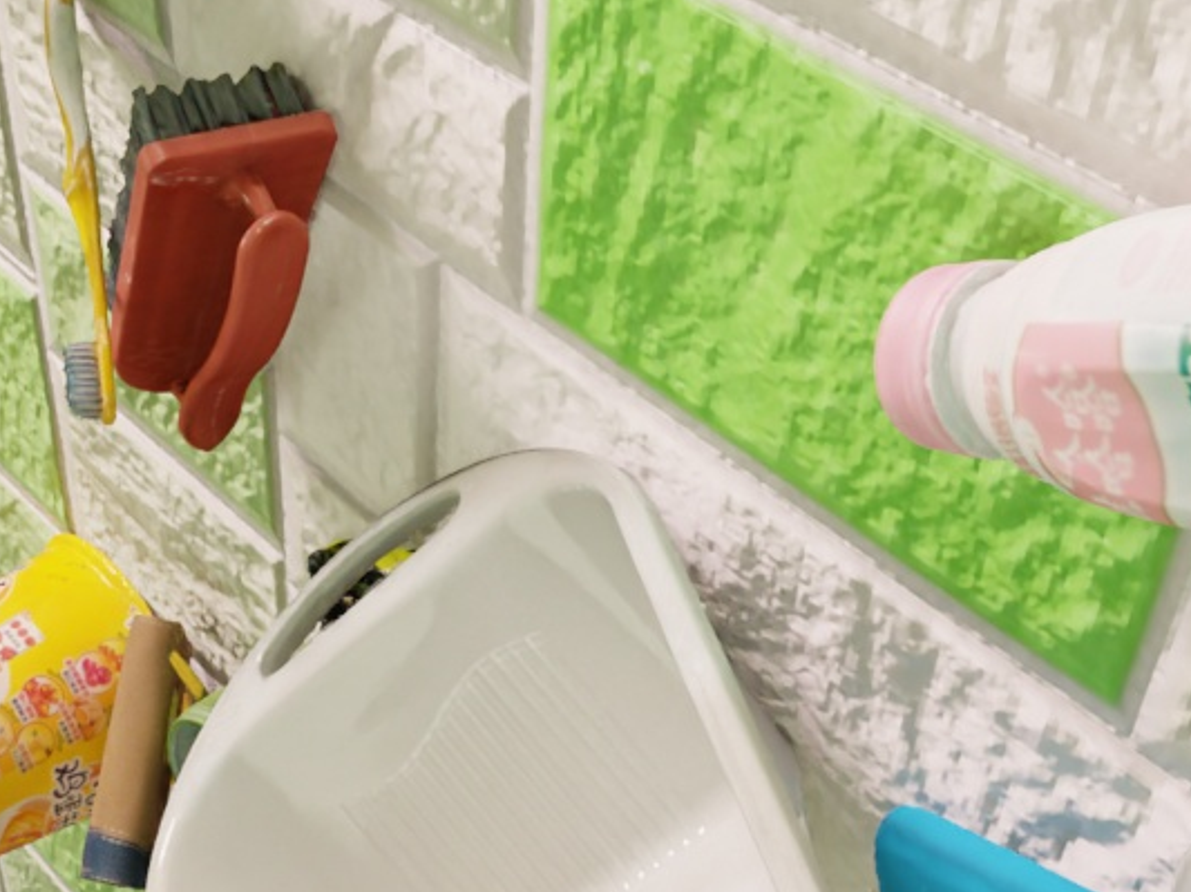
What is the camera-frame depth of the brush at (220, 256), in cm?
67.7
